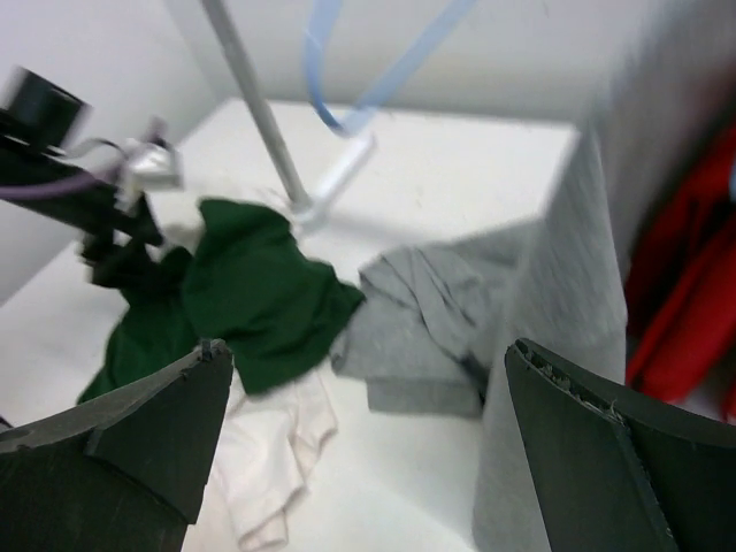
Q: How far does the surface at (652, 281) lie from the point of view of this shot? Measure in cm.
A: 25.7 centimeters.
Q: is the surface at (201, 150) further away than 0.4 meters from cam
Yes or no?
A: Yes.
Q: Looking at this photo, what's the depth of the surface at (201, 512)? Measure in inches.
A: 16.4 inches.
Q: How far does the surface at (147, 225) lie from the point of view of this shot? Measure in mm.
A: 474 millimeters.
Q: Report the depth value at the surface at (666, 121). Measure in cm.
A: 14.7 centimeters.
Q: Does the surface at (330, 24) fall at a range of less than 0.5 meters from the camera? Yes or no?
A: No.
